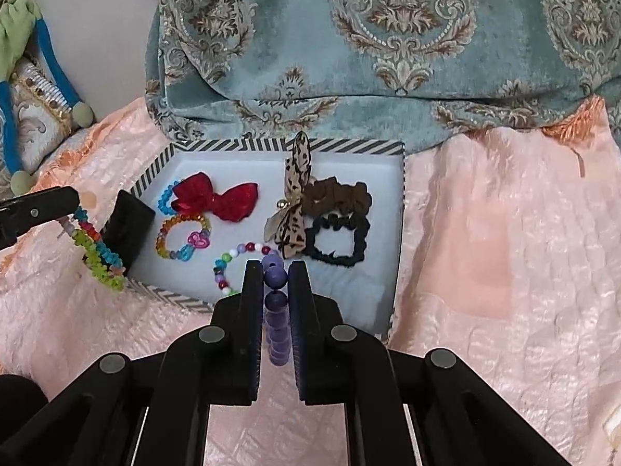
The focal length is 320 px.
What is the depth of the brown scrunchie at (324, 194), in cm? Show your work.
Physical span ≈ 7.2 cm
Edges: (302, 197), (370, 196)
Span in the image = sqrt((370 - 302)^2 + (197 - 196)^2) = 68 px
Distance from the camera = focal length * physical span / span in the image = 320 * 7.2 / 68 = 33.9 cm
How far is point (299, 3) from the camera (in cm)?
41.7
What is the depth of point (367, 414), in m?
0.053
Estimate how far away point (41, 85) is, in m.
0.720
